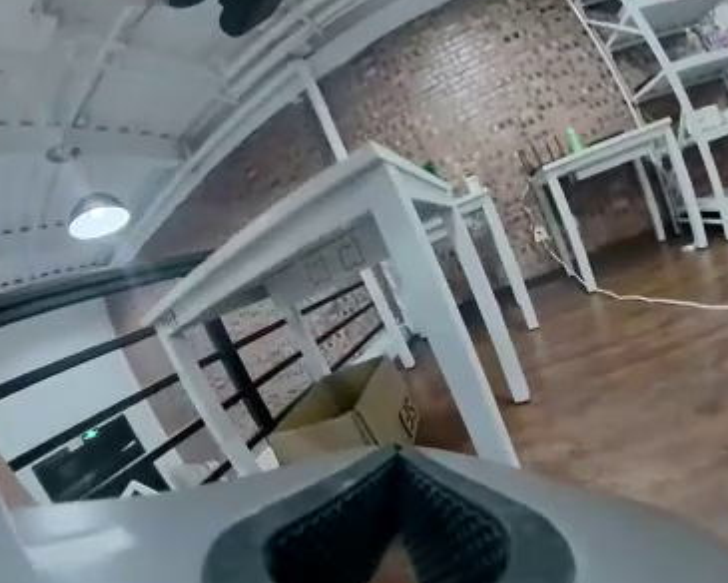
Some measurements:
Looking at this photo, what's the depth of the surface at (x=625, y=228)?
1.64 metres
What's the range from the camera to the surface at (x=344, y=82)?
2.25 metres
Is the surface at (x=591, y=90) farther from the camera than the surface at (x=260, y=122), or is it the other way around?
the surface at (x=260, y=122)
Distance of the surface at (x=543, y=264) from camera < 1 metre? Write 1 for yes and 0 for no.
0
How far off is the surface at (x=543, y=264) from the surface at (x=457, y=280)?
0.64 metres
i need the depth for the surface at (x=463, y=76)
1.87 metres
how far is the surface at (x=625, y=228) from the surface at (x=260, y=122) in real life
3.16 metres
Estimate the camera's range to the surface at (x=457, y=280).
2.22 metres
